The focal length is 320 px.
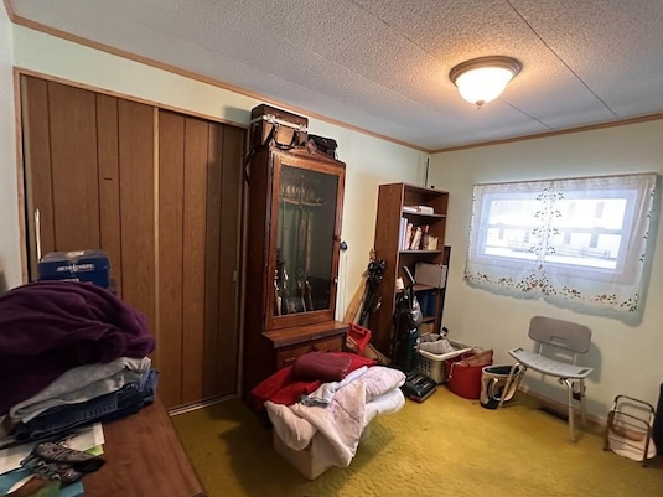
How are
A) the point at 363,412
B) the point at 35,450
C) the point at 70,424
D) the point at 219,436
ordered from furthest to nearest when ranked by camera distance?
the point at 219,436, the point at 363,412, the point at 70,424, the point at 35,450

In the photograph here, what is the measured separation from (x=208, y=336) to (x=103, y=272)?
114cm

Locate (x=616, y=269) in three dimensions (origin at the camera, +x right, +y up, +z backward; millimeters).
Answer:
(2114, -165, -2466)

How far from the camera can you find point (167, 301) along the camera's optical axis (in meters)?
2.15

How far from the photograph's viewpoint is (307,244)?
8.30ft

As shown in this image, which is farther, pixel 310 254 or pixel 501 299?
pixel 501 299

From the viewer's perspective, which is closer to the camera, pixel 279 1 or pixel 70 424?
pixel 70 424

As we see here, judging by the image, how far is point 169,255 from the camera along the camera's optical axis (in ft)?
7.00

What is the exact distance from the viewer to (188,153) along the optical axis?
2.14 metres

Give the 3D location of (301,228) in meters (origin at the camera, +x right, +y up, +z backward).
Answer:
(-0.23, 0.14, -2.47)

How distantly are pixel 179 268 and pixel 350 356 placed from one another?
4.26ft

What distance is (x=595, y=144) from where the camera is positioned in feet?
8.61

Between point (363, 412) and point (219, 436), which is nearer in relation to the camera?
point (363, 412)

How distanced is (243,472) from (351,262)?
6.26ft

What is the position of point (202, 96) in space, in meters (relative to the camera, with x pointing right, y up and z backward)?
(-0.85, 0.99, -2.14)

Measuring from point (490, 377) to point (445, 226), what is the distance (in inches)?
61.1

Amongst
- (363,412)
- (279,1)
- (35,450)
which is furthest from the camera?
(363,412)

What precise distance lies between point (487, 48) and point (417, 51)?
0.34m

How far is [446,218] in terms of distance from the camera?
138 inches

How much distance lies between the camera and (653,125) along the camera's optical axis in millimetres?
2377

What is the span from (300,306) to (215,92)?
160cm

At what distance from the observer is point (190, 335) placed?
7.43 ft

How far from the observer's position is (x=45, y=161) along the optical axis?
1690 mm
